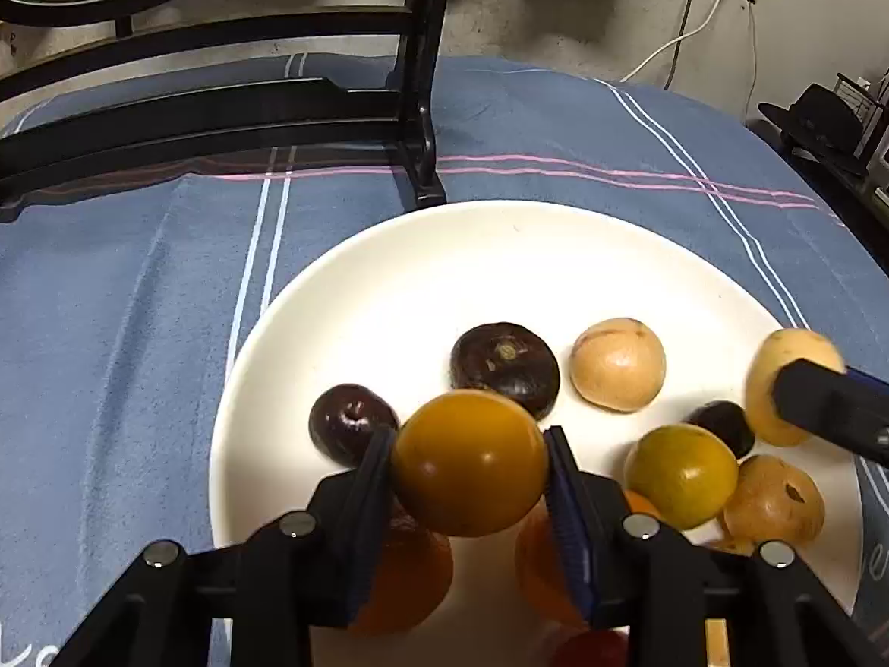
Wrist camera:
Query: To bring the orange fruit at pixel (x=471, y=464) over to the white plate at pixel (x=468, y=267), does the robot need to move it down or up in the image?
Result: up
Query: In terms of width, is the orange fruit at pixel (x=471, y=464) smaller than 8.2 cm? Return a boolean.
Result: true
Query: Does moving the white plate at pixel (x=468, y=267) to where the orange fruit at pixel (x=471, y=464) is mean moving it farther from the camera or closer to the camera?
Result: closer
